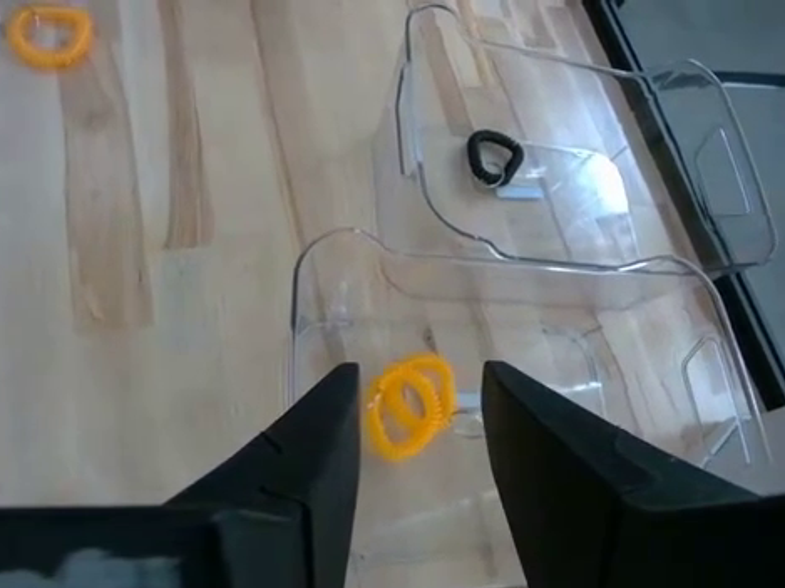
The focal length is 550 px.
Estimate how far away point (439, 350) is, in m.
0.374
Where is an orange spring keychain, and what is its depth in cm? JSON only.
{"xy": [410, 374], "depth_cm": 34.0}
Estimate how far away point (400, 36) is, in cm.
47.3
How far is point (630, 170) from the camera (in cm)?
49.6
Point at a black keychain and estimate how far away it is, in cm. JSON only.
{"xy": [486, 136], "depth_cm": 44.4}
